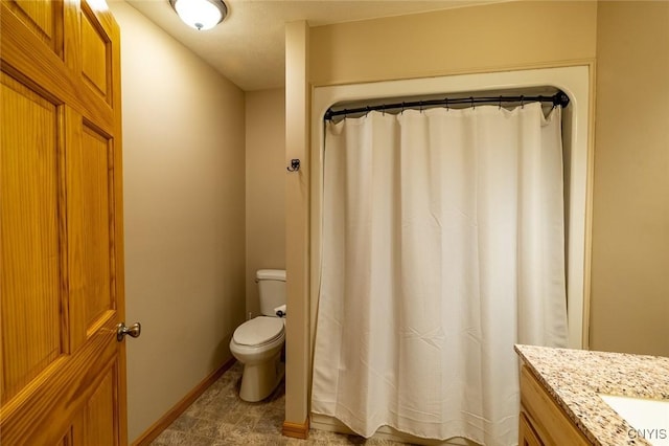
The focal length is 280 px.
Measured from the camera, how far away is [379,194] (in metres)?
1.67

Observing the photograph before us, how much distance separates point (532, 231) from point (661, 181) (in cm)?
52

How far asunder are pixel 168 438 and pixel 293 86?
2202 mm

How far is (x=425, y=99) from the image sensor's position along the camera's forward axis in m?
1.66

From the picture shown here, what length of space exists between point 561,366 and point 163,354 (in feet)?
6.59

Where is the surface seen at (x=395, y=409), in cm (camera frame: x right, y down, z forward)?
(36, 109, 162)

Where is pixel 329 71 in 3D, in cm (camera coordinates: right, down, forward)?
(-3, -92, 167)

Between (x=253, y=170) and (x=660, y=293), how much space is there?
8.73ft

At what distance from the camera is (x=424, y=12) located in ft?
5.08

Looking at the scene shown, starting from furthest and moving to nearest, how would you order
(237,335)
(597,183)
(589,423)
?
(237,335), (597,183), (589,423)

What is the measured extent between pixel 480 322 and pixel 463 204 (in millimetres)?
667

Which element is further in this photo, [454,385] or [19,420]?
[454,385]

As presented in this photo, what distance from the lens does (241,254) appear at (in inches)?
102

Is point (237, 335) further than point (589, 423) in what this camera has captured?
Yes

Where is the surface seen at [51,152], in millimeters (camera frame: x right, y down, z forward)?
(-646, -161, 630)

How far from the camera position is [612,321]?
1.29 metres

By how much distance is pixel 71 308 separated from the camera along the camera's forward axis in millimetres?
688

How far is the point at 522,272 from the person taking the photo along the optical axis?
151cm

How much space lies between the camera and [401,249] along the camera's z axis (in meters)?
1.62

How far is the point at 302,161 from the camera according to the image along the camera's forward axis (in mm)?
1614

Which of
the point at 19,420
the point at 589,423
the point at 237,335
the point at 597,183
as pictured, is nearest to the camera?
the point at 19,420

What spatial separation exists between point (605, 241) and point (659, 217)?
318 mm
